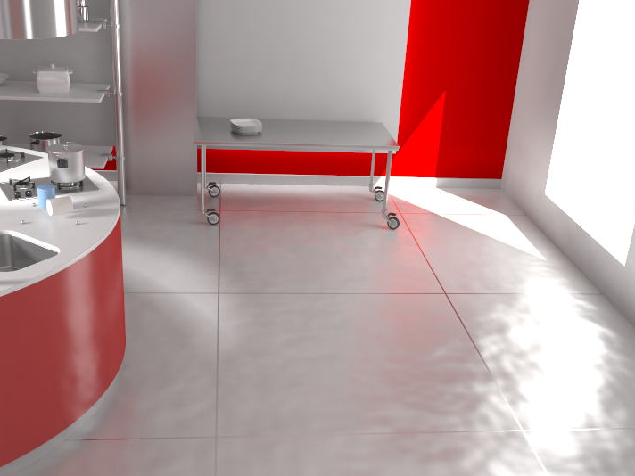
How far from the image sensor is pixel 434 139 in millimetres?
7160

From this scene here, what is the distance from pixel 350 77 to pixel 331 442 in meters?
3.66

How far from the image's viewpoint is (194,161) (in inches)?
261

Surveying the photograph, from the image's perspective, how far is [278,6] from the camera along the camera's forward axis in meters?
6.28

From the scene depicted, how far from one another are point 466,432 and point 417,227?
271cm

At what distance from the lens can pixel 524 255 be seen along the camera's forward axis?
5948 millimetres

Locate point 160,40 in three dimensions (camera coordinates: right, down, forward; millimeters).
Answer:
(-1231, -1546, 6216)

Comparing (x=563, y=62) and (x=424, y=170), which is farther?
(x=424, y=170)

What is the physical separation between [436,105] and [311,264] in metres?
2.28

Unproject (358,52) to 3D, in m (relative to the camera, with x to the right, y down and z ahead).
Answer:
(0.33, -1.52, 6.48)

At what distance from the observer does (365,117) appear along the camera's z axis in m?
6.70

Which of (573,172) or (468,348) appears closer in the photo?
(468,348)

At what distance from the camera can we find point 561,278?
18.4 ft

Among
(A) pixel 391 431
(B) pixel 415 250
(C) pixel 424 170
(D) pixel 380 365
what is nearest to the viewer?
(A) pixel 391 431

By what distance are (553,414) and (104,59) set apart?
14.3 feet

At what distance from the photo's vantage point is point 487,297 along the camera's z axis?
5.25 m

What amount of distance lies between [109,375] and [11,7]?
71.1 inches

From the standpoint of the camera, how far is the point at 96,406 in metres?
3.86

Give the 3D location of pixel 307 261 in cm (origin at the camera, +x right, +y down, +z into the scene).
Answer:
(-7, 17, 562)

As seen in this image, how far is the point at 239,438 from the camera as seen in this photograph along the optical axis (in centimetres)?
371

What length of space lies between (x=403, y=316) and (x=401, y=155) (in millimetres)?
2589

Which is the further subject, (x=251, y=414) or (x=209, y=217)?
(x=209, y=217)

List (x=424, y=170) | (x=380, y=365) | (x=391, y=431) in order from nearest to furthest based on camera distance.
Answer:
(x=391, y=431)
(x=380, y=365)
(x=424, y=170)
